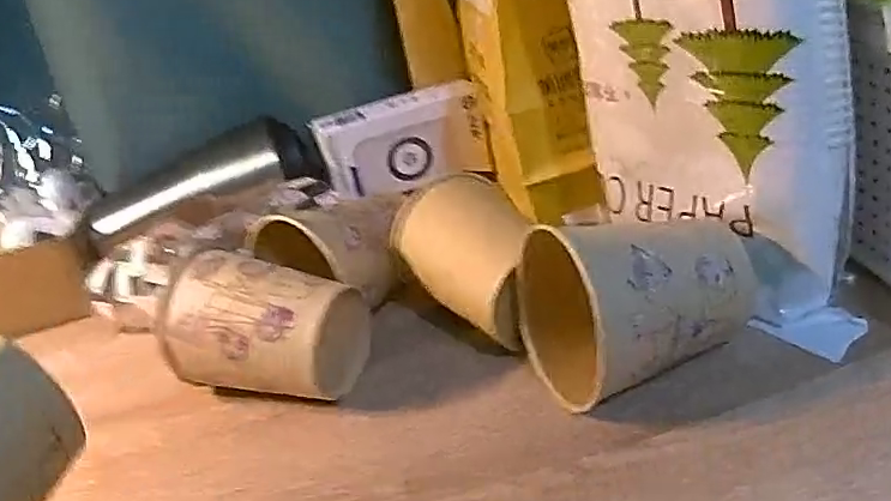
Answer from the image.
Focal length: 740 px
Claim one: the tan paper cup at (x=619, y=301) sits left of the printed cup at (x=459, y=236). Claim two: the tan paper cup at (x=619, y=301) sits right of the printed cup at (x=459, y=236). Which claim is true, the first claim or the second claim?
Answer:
the second claim
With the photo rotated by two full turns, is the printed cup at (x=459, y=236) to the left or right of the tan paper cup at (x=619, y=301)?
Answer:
left
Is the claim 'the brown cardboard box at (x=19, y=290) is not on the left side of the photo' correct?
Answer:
no
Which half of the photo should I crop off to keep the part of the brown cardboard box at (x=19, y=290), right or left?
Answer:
right
